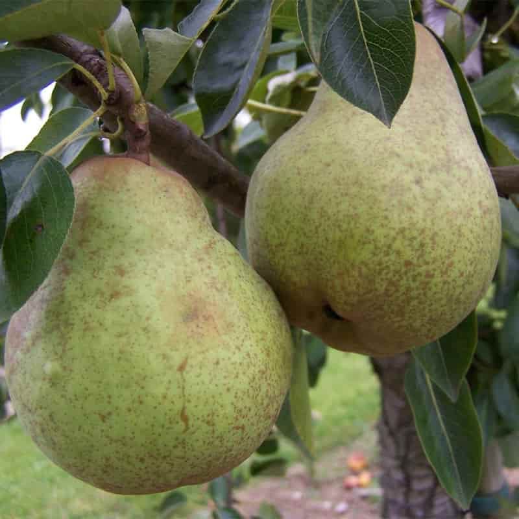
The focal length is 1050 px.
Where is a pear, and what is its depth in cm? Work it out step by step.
Pixel: (146, 339)
Opposite edges: (130, 160), (161, 490)
Size in pixels = √((161 - 130)² + (490 - 160)²) = 331 px
Actual size ≈ 9.1 cm
Distance = focal length · actual size / size in pixels = 1050 · 9.1 / 331 = 28.9 cm
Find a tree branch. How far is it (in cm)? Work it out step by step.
Pixel: (161, 126)
Opposite edges: (40, 39), (244, 202)
Size in pixels = √((244 - 40)² + (202 - 39)²) = 261 px
Actual size ≈ 8.6 cm
Distance = focal length · actual size / size in pixels = 1050 · 8.6 / 261 = 34.6 cm
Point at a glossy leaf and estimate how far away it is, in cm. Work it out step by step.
Pixel: (446, 434)
Opposite edges: (414, 360), (470, 503)
Size in pixels = √((470 - 414)² + (503 - 360)²) = 154 px
Actual size ≈ 5.9 cm
Distance = focal length · actual size / size in pixels = 1050 · 5.9 / 154 = 40.2 cm
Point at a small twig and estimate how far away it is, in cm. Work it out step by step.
Pixel: (274, 108)
Opposite edges: (246, 103), (305, 114)
Size in pixels = √((305 - 246)² + (114 - 103)²) = 60 px
Actual size ≈ 2.4 cm
Distance = focal length · actual size / size in pixels = 1050 · 2.4 / 60 = 42.0 cm
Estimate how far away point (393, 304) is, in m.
0.310
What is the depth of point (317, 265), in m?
0.313
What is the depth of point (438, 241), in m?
0.305
